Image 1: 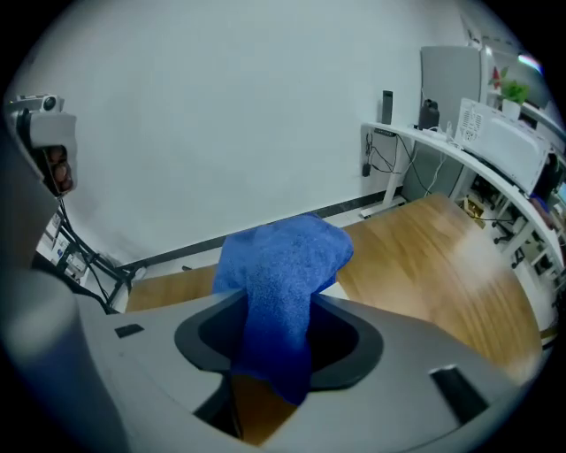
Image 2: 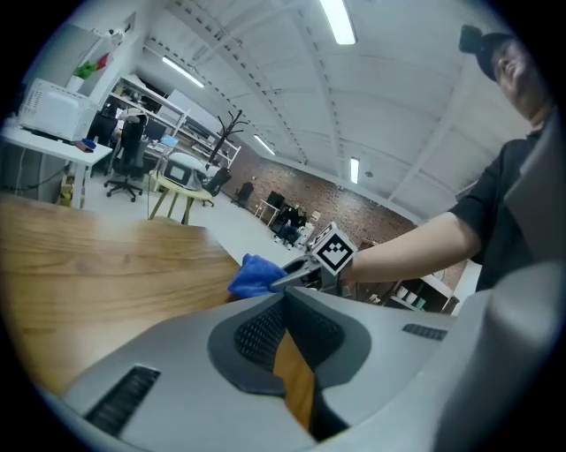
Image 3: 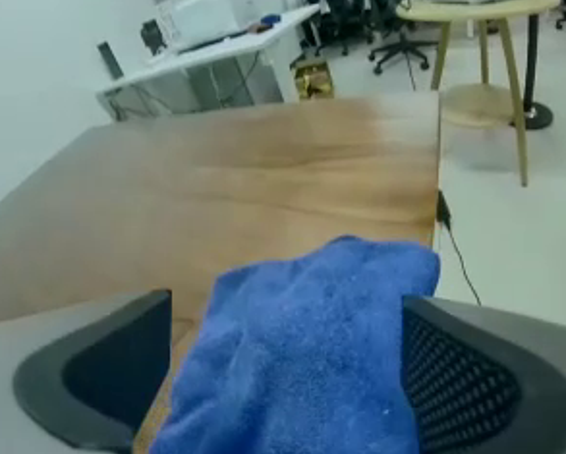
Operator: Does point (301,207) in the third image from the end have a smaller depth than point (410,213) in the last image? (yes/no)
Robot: No
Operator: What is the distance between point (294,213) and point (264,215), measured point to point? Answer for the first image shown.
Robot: ~27.5 centimeters
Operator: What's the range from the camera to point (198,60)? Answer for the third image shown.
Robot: ~95.5 centimeters
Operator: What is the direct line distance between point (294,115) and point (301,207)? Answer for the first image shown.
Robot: ~69.9 centimeters
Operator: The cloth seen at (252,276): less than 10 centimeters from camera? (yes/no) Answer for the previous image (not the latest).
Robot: No
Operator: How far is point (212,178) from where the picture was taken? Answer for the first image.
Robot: ~80.0 centimeters
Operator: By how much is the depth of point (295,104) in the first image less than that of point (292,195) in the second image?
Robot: 413.8 centimeters
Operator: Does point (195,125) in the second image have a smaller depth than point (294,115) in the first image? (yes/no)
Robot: No
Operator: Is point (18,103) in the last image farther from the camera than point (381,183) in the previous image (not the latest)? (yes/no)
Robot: No
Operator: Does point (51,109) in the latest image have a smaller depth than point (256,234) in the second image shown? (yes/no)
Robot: Yes
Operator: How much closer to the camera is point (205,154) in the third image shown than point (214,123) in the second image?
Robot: 315.0 centimeters
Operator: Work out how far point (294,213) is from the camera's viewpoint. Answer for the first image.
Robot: ~118.5 centimeters
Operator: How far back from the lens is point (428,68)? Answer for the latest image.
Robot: ~188.7 centimeters
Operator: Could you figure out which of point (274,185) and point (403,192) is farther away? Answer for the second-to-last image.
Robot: Point (274,185)
